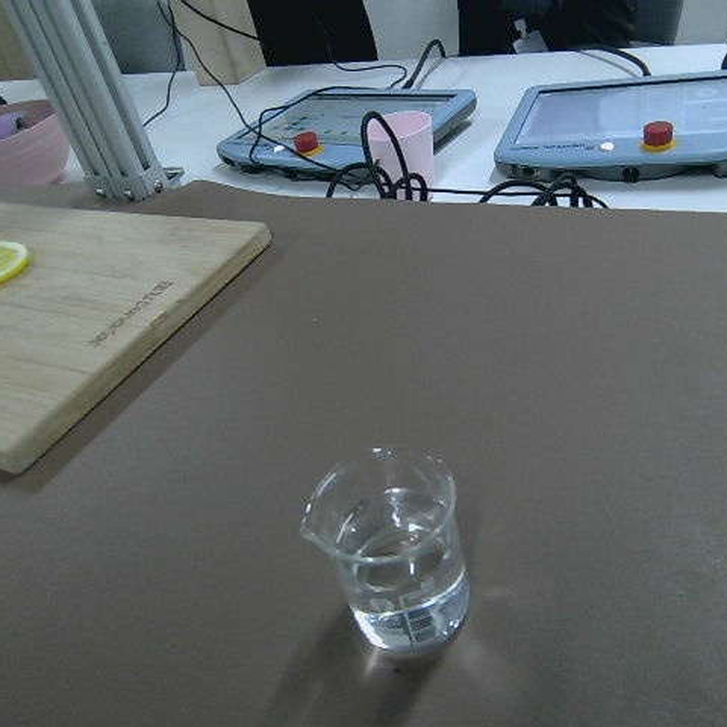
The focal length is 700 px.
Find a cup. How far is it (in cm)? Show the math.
Pixel: (418, 605)
Endpoints: (341, 584), (453, 515)
Size in the image = √((453 - 341)² + (584 - 515)²) = 132 px
Actual size ≈ 4.4 cm
Distance from the camera = focal length · actual size / size in the image = 700 · 4.4 / 132 = 23.3 cm
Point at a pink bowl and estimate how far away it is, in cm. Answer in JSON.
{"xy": [28, 158], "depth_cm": 90.4}
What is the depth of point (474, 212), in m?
0.505
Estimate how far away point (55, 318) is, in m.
0.449
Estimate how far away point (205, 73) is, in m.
1.249
